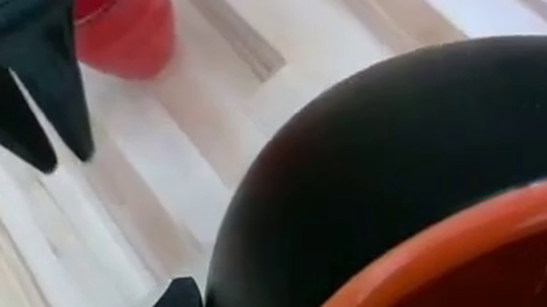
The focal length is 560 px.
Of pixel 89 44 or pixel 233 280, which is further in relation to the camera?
pixel 89 44

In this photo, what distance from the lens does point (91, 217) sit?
393 mm

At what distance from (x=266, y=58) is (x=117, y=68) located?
104 millimetres

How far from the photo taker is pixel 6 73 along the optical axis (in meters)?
0.251

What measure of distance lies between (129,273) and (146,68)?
0.474ft

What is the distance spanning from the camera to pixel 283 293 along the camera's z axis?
7.2cm

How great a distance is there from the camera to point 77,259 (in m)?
0.386

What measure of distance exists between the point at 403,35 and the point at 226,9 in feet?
0.409

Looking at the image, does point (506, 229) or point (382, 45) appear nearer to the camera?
point (506, 229)

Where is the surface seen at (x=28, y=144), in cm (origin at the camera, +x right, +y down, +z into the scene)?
(-11.5, -0.5, 25.1)

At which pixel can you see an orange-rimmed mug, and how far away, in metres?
(422, 266), 0.063 metres

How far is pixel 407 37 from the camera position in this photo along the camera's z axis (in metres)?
0.391

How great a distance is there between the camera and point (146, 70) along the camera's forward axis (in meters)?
0.396

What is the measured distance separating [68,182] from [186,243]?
10.7 cm

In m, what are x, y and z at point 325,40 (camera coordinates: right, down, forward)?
(0.033, -0.075, 0.401)

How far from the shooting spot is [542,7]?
0.378m

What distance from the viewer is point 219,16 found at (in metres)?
0.422

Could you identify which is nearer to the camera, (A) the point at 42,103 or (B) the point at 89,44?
(A) the point at 42,103
